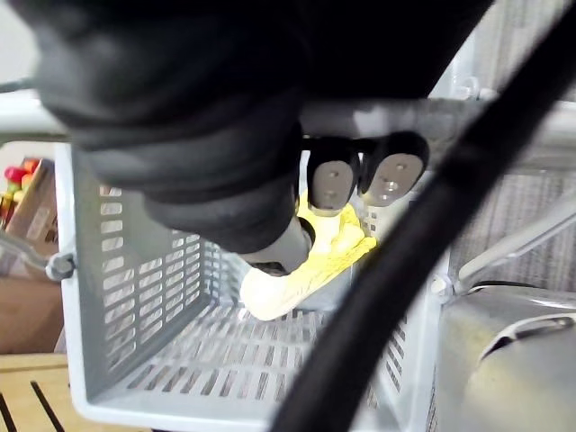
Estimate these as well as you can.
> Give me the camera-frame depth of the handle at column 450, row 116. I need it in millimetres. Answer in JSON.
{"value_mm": 77}
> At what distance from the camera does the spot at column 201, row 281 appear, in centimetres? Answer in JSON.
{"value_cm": 38.5}
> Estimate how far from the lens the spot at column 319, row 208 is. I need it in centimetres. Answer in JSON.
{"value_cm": 10.8}
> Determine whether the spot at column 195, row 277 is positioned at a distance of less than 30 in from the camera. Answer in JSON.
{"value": true}
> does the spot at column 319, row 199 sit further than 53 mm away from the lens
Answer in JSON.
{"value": true}
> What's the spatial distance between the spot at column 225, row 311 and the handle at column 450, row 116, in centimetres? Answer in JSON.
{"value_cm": 36.7}
